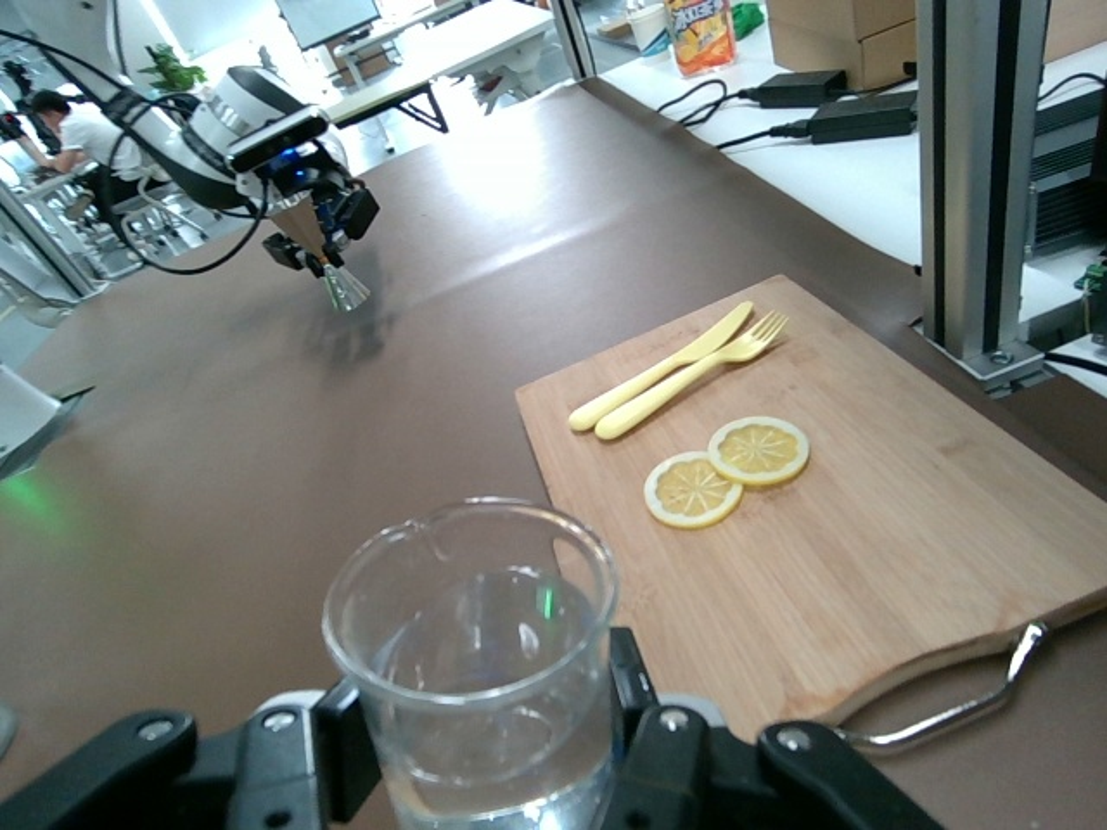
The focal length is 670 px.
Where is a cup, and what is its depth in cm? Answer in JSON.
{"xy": [471, 649], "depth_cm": 15.5}
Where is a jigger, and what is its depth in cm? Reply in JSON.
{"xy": [343, 286], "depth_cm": 78.6}
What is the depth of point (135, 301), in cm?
126.3
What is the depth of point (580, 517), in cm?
41.1
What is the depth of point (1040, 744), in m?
0.259
